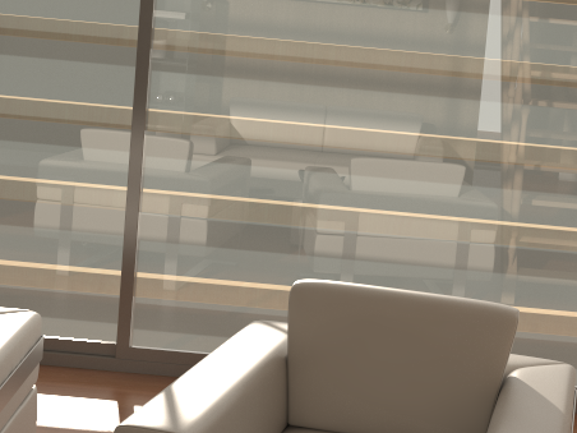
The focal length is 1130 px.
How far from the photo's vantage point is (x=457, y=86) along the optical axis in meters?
4.12

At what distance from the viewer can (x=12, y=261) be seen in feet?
14.6

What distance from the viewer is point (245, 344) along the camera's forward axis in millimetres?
2885

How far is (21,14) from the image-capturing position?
4.28m

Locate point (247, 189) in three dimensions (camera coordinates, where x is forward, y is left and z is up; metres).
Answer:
(4.27, 0.15, 0.10)

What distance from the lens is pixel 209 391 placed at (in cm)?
253

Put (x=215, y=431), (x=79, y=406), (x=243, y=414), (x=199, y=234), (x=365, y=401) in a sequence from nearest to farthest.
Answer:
(x=215, y=431), (x=243, y=414), (x=365, y=401), (x=79, y=406), (x=199, y=234)

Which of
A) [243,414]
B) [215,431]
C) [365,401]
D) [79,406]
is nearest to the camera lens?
[215,431]

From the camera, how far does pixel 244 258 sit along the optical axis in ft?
14.2

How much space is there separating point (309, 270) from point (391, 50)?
88cm

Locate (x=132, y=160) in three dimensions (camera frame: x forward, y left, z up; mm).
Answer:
(4296, 578, 212)

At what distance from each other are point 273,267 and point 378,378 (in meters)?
1.55

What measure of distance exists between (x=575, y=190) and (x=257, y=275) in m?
1.23

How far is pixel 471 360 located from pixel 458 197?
4.97 feet

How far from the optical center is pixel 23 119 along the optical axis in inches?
171

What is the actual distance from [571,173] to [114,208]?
67.7 inches

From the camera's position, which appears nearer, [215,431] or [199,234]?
[215,431]

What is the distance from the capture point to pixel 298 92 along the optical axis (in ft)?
13.7

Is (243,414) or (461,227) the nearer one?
(243,414)

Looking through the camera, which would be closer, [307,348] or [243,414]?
[243,414]

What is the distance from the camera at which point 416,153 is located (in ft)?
13.7

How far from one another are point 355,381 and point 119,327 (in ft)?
5.85

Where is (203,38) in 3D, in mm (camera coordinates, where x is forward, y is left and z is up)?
(4192, 312, 655)
